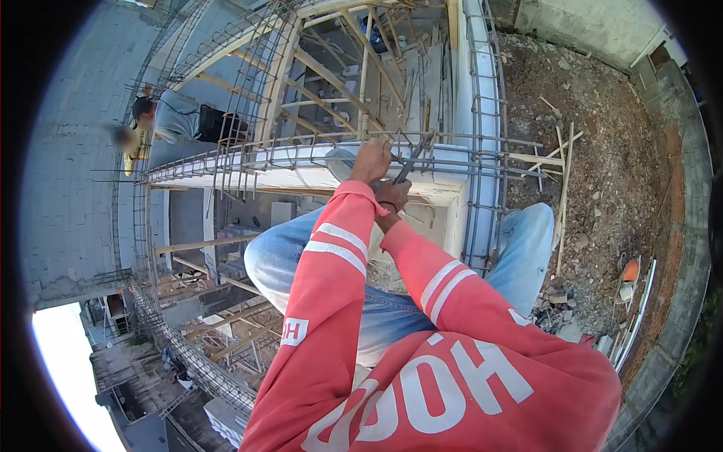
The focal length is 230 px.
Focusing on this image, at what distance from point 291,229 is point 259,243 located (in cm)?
8.0

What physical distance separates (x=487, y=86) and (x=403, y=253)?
62.8 cm

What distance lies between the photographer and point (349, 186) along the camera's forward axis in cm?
41.1

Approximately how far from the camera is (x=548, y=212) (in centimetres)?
51.0

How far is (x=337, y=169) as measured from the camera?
0.670 meters

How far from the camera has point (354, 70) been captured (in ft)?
14.733

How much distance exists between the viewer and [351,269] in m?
0.331

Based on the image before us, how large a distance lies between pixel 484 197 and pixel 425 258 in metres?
0.343

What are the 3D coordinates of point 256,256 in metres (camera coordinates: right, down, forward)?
(-0.204, 0.048, 0.363)

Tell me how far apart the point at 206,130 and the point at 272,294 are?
6.764 feet

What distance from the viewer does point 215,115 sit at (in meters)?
1.543

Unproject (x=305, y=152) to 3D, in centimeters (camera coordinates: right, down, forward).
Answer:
(-25.1, -27.4, 77.9)

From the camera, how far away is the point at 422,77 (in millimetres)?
3872

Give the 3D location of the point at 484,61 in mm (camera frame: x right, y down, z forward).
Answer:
(382, -578, 577)

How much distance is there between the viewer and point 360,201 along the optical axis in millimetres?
393

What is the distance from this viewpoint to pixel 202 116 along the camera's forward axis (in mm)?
1453
